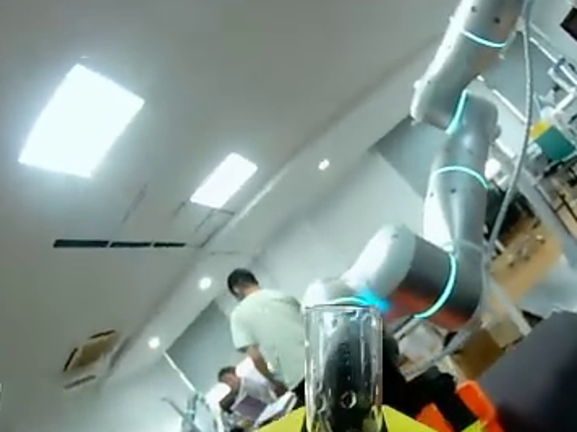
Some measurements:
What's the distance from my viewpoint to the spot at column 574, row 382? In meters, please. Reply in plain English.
The depth is 0.31 meters.
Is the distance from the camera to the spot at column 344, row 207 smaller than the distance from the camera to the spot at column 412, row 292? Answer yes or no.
no
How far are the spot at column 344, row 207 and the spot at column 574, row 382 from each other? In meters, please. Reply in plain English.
It's about 5.06 meters.
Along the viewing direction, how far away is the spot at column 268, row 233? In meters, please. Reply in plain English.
It's 5.31 meters away.
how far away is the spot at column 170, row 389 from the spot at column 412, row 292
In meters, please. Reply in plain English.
Approximately 6.35 meters.
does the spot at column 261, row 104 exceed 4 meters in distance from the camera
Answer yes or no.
no
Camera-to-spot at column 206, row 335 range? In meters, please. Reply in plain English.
Looks like 5.74 meters.
